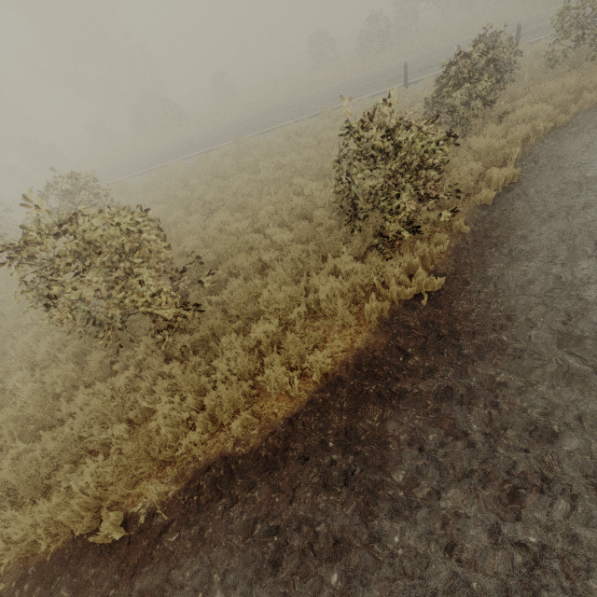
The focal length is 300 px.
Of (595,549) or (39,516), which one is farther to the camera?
(39,516)

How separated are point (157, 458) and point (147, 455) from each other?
18cm

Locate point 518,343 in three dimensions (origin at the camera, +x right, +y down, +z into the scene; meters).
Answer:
(2.98, 0.61, 4.04)

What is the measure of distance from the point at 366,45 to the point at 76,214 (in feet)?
102

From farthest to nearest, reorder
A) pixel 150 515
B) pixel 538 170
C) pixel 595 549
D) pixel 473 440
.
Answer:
pixel 538 170 → pixel 150 515 → pixel 473 440 → pixel 595 549

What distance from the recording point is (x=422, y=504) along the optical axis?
3.10m

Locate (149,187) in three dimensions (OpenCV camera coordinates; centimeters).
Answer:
(-699, -523, 1402)

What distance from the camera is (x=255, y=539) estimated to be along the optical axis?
327 centimetres

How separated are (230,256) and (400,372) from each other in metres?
4.39

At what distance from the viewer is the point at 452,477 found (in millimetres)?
3191

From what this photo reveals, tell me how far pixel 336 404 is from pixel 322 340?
3.77 ft

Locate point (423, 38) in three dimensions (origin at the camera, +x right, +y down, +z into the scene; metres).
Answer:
(9.34, -19.49, 22.39)

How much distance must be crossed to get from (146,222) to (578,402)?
7000 mm

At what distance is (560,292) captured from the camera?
14.6ft

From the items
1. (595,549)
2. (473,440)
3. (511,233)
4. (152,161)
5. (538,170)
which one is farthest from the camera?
(152,161)

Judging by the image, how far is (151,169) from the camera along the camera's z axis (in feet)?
57.9

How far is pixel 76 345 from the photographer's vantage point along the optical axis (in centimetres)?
636

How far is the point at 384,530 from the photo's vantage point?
119 inches

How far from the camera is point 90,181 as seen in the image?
10758mm

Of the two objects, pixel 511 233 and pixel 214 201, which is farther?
pixel 214 201

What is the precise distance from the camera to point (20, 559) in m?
3.78

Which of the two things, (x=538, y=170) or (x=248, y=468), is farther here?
(x=538, y=170)

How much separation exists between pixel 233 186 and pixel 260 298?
7112 mm
